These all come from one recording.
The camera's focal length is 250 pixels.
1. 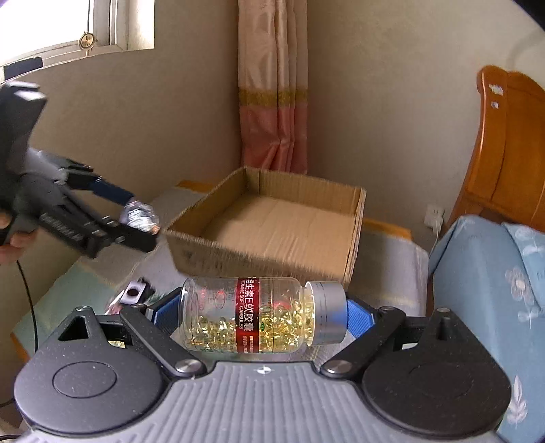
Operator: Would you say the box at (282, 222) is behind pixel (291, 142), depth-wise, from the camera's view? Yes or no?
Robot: no
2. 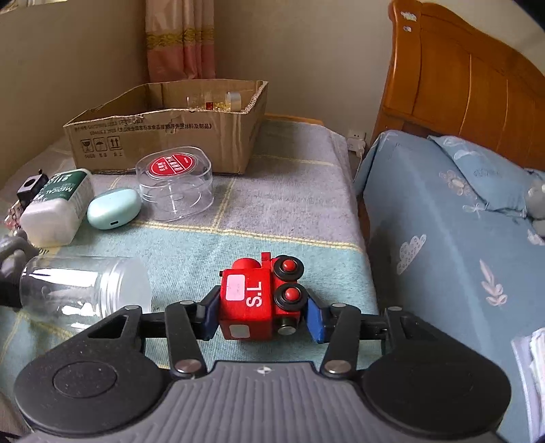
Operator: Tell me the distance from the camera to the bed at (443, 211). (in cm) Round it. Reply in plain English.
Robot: The range from the camera to the bed at (443, 211) is 48 cm.
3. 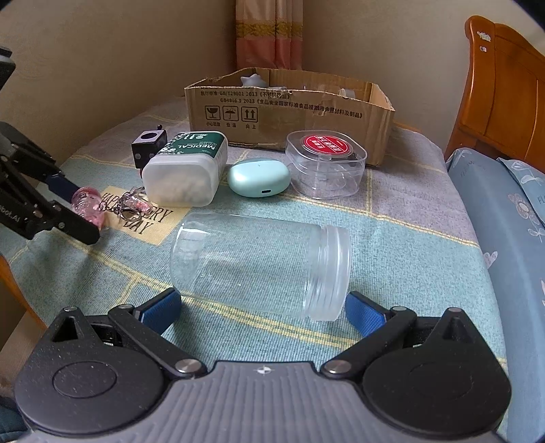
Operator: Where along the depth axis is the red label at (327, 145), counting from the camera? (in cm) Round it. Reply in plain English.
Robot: In camera coordinates, the red label at (327, 145) has a depth of 23 cm.
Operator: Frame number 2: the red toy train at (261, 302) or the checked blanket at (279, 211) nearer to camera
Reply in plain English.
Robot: Of the red toy train at (261, 302) and the checked blanket at (279, 211), the lower depth value goes to the red toy train.
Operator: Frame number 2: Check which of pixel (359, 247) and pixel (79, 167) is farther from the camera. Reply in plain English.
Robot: Of pixel (359, 247) and pixel (79, 167), the more distant from the viewpoint is pixel (79, 167).
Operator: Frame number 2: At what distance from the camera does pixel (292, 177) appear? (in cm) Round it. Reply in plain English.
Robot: Seen from the camera, pixel (292, 177) lies at a depth of 30 cm.
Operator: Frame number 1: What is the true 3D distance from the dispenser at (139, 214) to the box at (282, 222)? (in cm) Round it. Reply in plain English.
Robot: A string stretched from the dispenser at (139, 214) to the box at (282, 222) would measure 30 cm.
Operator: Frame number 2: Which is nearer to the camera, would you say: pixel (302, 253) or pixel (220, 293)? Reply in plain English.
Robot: In the comparison between pixel (302, 253) and pixel (220, 293), the closer to the camera is pixel (220, 293).
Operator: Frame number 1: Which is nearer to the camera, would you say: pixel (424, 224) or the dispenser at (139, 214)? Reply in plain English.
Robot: Of pixel (424, 224) and the dispenser at (139, 214), the lower depth value goes to the dispenser at (139, 214).
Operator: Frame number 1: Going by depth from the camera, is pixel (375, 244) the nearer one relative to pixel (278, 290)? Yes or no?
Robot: no
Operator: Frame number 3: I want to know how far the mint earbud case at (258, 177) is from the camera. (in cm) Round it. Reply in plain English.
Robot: Measured from the camera, the mint earbud case at (258, 177) is 22 cm away.
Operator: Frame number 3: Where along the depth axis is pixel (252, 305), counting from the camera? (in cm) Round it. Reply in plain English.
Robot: Pixel (252, 305) lies at roughly 13 cm from the camera.
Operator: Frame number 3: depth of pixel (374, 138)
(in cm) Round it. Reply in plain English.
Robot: Seen from the camera, pixel (374, 138) lies at a depth of 25 cm.
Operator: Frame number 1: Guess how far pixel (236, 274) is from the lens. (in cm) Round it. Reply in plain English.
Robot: The scene depth at pixel (236, 274) is 32 cm.
